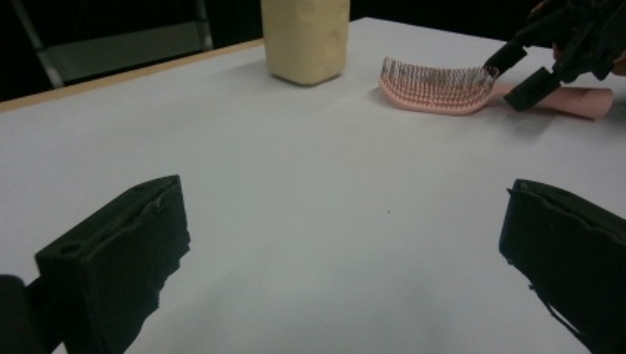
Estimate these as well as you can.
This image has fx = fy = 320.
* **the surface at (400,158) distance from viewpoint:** 269 millimetres
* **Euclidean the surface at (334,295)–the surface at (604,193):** 219 millimetres
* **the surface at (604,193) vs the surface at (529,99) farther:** the surface at (529,99)
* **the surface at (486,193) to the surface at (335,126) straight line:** 146 millimetres
